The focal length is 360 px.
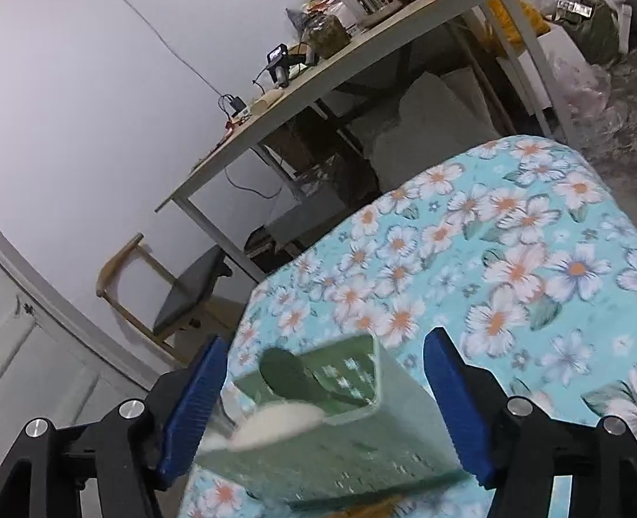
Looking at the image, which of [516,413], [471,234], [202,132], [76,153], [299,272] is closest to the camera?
[516,413]

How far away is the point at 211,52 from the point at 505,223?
2.281 metres

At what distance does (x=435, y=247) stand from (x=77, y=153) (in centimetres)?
167.8

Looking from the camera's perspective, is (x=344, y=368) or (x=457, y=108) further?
(x=457, y=108)

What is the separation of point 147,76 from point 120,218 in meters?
0.998

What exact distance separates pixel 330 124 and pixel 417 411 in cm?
193.1

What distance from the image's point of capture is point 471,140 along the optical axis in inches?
47.70

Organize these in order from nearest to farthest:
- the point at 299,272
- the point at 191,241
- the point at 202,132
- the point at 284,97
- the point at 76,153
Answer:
1. the point at 299,272
2. the point at 284,97
3. the point at 76,153
4. the point at 191,241
5. the point at 202,132

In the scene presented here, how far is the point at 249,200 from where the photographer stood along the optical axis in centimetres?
216.5

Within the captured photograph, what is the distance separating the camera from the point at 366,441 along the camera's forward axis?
0.186 m

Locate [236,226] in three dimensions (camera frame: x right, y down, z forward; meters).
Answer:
(-0.474, -0.188, 2.023)

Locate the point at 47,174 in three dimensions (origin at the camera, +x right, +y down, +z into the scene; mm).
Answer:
(-1222, -370, 1226)

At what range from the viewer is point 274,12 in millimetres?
1710

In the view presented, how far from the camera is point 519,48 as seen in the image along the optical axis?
1.128 metres

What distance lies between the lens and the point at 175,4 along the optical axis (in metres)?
1.766

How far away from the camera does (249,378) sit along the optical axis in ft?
0.843

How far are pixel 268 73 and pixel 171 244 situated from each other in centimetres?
93.2

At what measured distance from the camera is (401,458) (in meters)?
0.202

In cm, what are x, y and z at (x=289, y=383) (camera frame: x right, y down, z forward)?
(-1.9, 8.4, 23.0)

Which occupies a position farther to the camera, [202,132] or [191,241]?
[202,132]

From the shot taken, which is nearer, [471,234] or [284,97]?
[471,234]

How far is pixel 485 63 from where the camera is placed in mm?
1266

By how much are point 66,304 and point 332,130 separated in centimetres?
161.9
